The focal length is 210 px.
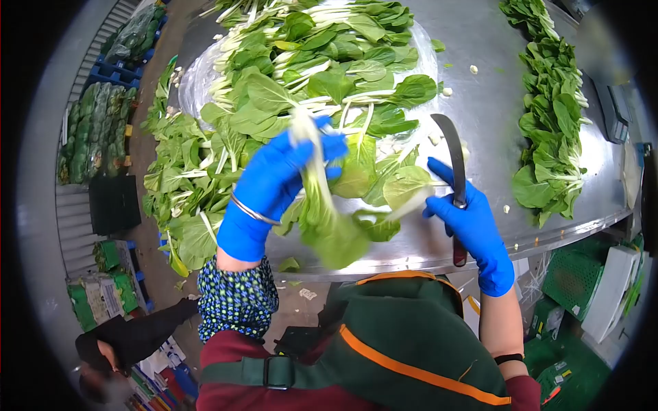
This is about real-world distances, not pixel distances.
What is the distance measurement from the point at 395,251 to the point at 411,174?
0.178 metres

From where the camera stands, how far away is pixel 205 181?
461 millimetres

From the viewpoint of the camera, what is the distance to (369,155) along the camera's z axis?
39.8 centimetres

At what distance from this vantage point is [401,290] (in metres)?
0.355

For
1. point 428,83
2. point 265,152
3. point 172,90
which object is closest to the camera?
point 265,152

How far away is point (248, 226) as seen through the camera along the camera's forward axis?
0.672 ft

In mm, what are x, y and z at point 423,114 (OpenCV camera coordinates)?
(181, -186, 388)

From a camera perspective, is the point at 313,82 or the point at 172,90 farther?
the point at 172,90

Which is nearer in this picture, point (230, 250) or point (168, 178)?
point (230, 250)

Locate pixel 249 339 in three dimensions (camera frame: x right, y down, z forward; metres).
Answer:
(-0.115, 0.180, 0.216)

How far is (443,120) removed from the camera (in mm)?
177

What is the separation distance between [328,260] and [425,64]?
45.1cm

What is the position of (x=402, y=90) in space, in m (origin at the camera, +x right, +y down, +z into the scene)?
(0.129, -0.224, 0.361)

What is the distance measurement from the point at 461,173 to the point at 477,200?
0.043 metres

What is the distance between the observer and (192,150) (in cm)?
43.4

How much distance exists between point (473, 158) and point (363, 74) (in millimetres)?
315

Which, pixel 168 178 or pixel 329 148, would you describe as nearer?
pixel 329 148

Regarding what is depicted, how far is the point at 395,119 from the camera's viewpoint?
41.4 centimetres

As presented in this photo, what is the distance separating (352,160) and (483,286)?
0.324m

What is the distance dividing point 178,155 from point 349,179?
0.485 meters

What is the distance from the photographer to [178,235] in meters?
0.539

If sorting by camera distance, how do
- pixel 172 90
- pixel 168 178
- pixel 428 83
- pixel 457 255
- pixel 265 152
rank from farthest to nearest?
pixel 172 90, pixel 168 178, pixel 428 83, pixel 457 255, pixel 265 152

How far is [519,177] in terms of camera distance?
1.207 feet
